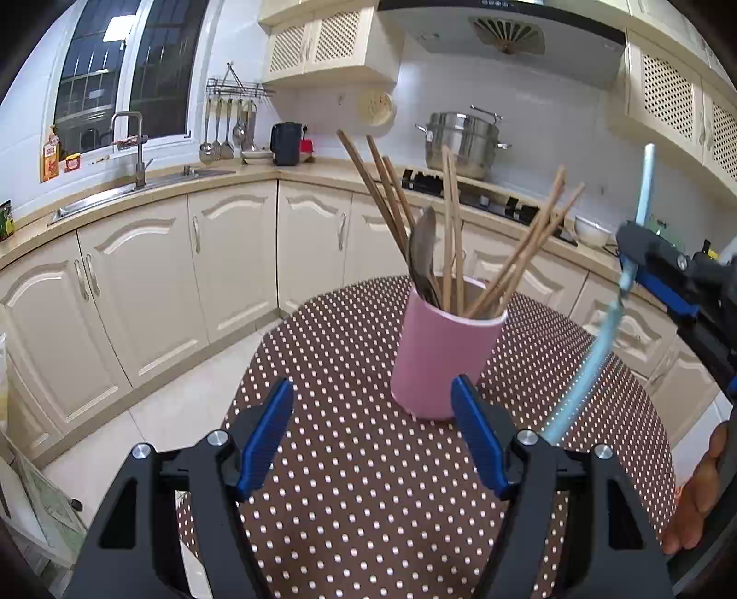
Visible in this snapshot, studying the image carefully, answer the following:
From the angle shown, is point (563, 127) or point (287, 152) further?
point (287, 152)

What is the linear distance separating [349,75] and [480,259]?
1.144m

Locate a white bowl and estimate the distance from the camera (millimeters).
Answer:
(589,231), 730 millimeters

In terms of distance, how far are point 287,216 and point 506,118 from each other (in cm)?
108.1

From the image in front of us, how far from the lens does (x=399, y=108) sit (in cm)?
115.7

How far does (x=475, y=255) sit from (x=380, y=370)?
0.631 meters

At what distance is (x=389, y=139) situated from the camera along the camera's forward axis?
126.3 centimetres

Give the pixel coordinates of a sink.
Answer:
(138, 184)

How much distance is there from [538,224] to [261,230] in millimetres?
1210

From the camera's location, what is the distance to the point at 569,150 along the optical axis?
2.779 feet

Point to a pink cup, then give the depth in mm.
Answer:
(439, 360), 210 mm

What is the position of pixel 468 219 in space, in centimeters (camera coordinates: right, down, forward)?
(28.2, -26.0, 76.1)

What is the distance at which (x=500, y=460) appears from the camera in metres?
0.067

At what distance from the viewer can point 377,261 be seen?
1007 millimetres

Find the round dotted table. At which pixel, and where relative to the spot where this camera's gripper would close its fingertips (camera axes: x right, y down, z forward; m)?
(359, 461), offset (-0.009, 0.084, 0.069)

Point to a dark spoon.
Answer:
[421, 254]

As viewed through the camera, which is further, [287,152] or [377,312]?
[287,152]

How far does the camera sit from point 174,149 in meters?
1.070

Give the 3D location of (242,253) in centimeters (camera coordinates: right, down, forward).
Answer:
(-56.7, -24.4, 114.3)

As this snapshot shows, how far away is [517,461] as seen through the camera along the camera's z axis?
0.065 meters

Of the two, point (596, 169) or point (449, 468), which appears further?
point (596, 169)

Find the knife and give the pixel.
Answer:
[598,341]

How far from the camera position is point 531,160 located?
0.967 m
